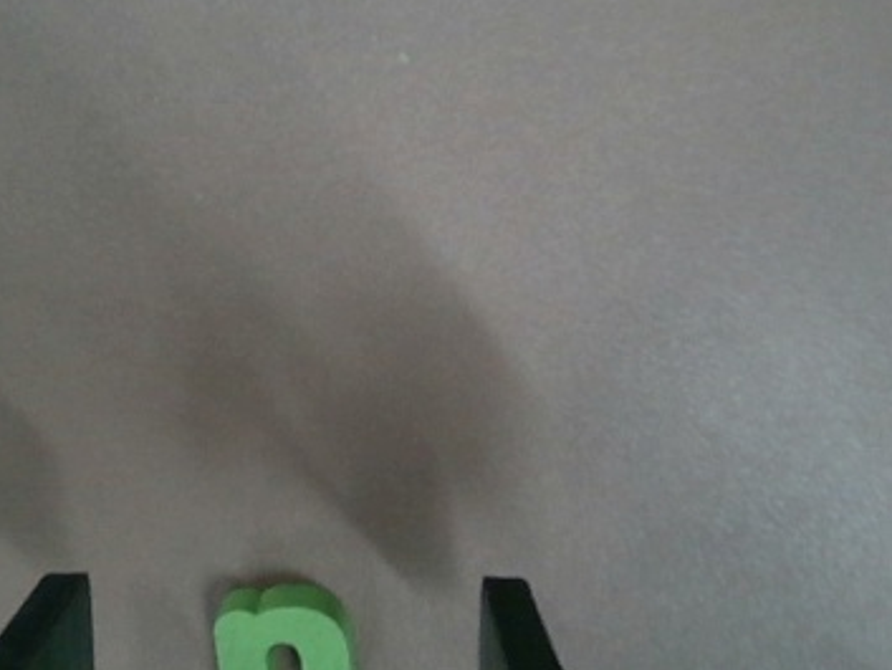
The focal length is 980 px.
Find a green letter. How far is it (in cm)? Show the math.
Position in the image: (294, 615)
Edge pixels: (218, 660), (352, 655)
Size in the image = sqrt((352 - 218)^2 + (660 - 655)^2) = 134 px
Real size: about 2.3 cm
Distance = focal length * real size / size in the image = 980 * 2.3 / 134 = 16.8 cm
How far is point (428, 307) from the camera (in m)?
0.164
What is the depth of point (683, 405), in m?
0.164
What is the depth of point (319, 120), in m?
0.160
